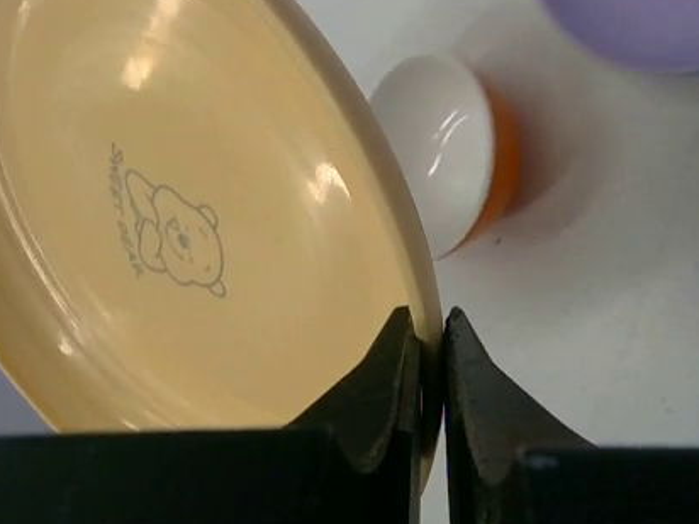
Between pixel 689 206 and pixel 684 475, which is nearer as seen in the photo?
pixel 684 475

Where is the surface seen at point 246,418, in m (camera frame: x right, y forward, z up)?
(-0.030, 0.206, -0.046)

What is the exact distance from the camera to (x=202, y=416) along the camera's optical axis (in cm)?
21.9

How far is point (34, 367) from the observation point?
0.238 m

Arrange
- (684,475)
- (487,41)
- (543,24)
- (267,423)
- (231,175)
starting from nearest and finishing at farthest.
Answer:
1. (684,475)
2. (231,175)
3. (267,423)
4. (543,24)
5. (487,41)

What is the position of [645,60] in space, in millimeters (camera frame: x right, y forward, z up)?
(129, 272, 88)

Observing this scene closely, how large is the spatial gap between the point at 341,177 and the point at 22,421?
3.071ft

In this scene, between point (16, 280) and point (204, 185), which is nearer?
point (204, 185)

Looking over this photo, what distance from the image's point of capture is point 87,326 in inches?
9.28

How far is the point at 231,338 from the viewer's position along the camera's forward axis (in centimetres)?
19.5

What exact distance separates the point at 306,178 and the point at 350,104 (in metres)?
0.042

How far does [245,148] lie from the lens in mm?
159

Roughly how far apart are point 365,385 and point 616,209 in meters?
0.261

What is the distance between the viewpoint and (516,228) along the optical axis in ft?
1.224

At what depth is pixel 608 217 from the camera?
0.324m

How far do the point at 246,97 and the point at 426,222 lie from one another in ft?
0.829

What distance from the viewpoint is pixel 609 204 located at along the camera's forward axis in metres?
0.323

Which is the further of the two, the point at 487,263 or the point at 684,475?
the point at 487,263

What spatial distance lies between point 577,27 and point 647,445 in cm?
20.3

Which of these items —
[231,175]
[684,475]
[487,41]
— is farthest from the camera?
[487,41]

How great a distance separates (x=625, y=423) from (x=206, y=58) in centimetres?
26.9

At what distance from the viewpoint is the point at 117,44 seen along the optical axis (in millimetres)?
170

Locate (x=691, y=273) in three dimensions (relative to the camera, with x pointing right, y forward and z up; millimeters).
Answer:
(156, 289, -6)
